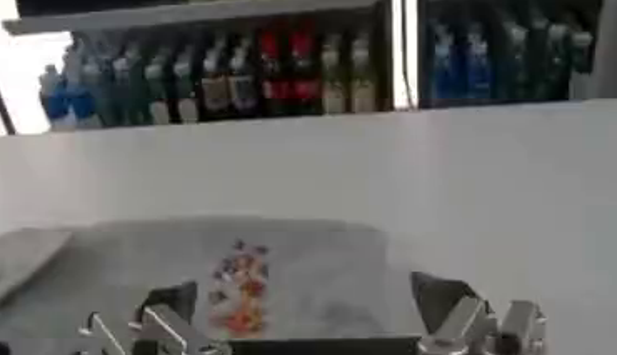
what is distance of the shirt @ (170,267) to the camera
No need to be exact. around 0.4 m
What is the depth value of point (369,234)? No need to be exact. around 0.4 m
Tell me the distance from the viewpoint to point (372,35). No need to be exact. around 1.4 m
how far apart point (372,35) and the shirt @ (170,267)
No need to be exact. around 1.1 m
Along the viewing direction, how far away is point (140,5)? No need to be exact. around 1.2 m
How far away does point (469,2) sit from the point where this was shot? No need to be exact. around 1.4 m
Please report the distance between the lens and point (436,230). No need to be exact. around 0.4 m
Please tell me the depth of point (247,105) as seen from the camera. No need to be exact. around 1.3 m
